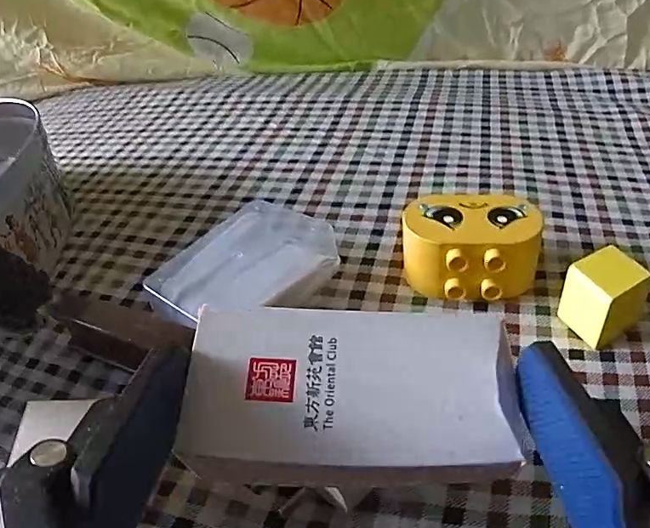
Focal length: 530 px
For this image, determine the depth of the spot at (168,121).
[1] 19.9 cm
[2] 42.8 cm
2
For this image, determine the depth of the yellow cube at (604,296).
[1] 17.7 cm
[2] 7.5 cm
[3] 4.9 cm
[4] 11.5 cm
1
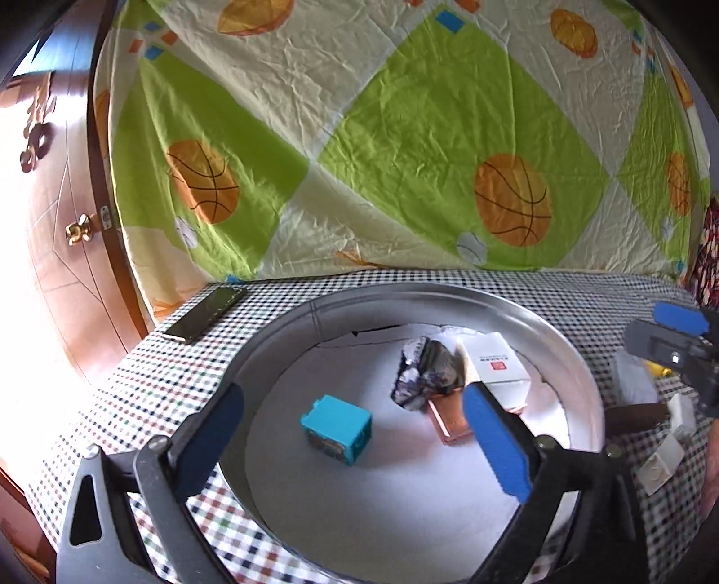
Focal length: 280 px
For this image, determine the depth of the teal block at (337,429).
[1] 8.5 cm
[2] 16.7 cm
2
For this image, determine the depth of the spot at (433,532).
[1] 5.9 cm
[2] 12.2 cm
2
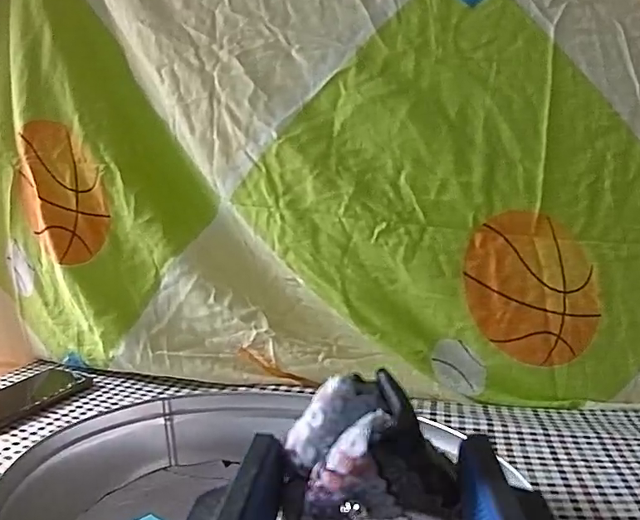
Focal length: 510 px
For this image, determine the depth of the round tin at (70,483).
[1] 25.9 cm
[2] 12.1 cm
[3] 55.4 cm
1
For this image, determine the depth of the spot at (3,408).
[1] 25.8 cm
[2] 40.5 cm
2
